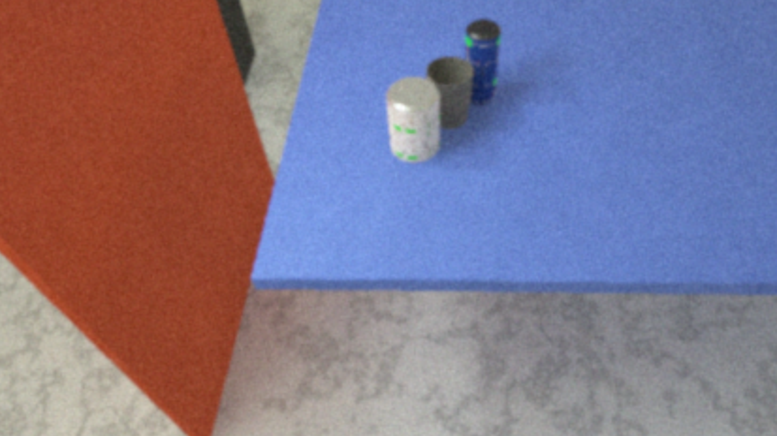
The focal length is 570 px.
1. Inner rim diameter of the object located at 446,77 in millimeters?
68 mm
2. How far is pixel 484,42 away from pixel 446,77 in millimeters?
92 mm
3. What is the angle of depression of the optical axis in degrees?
52 degrees
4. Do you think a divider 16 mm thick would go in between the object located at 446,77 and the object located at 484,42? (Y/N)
N
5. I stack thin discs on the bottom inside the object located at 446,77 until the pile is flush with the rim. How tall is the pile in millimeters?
90 mm
